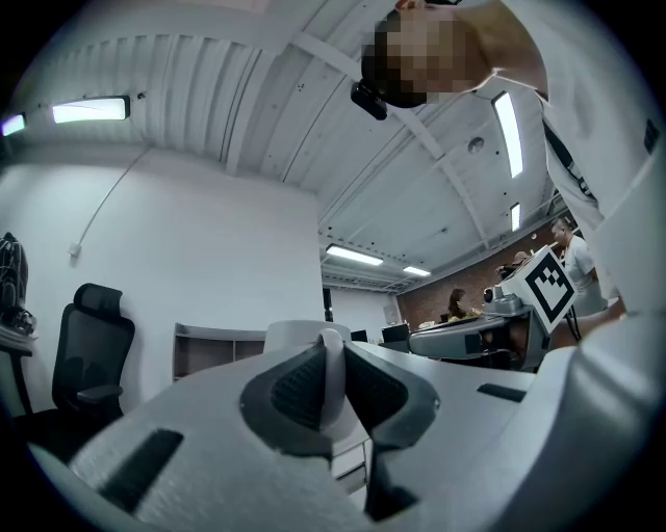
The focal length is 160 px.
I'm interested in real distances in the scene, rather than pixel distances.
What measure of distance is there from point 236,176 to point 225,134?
43.2cm

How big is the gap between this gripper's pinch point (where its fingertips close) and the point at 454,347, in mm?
106

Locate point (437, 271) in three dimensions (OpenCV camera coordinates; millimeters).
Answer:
(3314, 206, 4461)

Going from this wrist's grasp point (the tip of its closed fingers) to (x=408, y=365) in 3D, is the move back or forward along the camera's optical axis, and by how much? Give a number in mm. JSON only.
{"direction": "back", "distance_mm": 43}

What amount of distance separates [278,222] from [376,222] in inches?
66.07

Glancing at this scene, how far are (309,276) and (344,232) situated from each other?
154.2cm

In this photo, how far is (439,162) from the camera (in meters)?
1.298

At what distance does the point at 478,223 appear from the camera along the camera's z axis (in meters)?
2.290

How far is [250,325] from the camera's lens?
2.858 feet

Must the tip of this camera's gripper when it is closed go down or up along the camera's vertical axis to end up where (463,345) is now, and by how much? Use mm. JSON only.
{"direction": "down", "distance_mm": 18}

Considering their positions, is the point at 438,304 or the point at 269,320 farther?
the point at 438,304

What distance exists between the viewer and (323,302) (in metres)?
1.244

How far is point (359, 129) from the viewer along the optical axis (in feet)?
3.992

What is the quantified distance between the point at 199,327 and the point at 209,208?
2.905 feet

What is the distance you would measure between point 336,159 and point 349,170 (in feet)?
0.679

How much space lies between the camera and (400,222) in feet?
8.285

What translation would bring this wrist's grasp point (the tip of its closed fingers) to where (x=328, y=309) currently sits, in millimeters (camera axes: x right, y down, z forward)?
(-130, 1058, 3770)

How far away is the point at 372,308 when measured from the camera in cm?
477.3

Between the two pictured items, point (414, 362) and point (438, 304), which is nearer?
point (414, 362)

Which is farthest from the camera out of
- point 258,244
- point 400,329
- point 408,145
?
point 400,329

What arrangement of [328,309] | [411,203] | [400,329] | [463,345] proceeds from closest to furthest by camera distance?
1. [463,345]
2. [411,203]
3. [400,329]
4. [328,309]

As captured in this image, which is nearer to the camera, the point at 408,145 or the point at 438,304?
the point at 408,145

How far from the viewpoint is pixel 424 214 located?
2355mm

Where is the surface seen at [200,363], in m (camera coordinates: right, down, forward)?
(-0.715, 0.529, 0.613)

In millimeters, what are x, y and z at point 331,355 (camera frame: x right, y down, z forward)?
(-1, 64, 102)

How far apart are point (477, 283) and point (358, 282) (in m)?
3.599

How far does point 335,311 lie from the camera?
13.239ft
